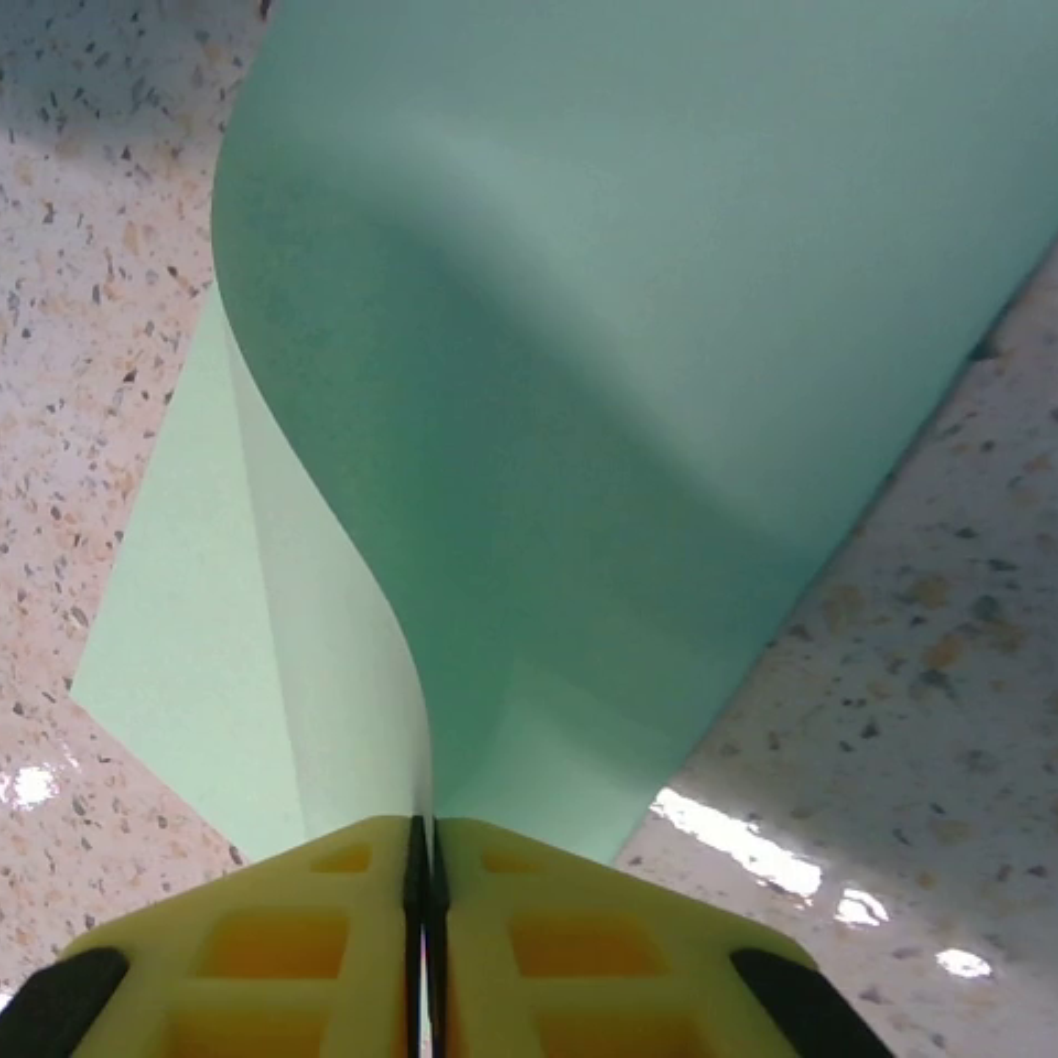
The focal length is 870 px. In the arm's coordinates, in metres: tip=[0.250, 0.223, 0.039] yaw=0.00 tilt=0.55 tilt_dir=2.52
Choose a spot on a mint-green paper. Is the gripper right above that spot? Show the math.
Mint-green paper: at (607, 287)
Where the gripper would land: (528, 750)
Offset right in the image ≈ 0.010 m
Offset up in the image ≈ 0.063 m
Image right, in the arm's axes = (cos(yaw), sin(yaw)) = (cos(0.00), sin(0.00)) = (1.000, 0.000)
Image up, in the arm's axes = (-sin(yaw), cos(yaw)) = (0.000, 1.000)
Move = offset right · image right + offset up · image up = 0.010 · (1.000, 0.000) + 0.063 · (0.000, 1.000) = (0.010, 0.063) m
Goal = tip + move = (0.250, 0.223) + (0.010, 0.063) = (0.260, 0.286) m
Length of the move = √(0.010² + 0.063²) = 0.064 m
Lined up (within 0.02 m)? 0.064 ≥ 0.02, so no
